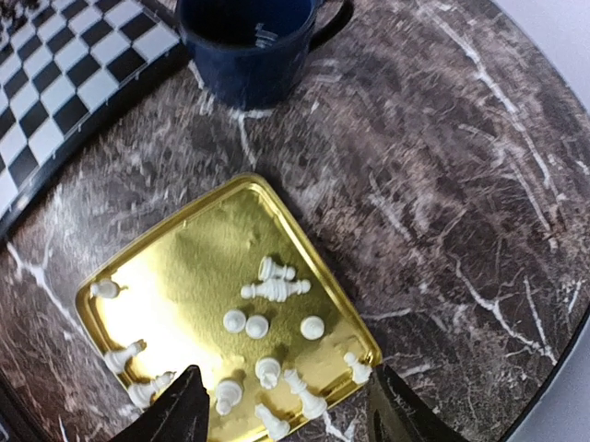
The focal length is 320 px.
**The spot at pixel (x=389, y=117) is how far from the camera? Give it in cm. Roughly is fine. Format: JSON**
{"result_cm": 25}

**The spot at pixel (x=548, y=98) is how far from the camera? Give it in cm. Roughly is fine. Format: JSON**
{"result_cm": 27}

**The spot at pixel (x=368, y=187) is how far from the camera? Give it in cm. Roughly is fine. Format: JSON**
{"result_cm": 24}

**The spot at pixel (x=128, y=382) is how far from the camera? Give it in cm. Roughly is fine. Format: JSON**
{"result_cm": 20}

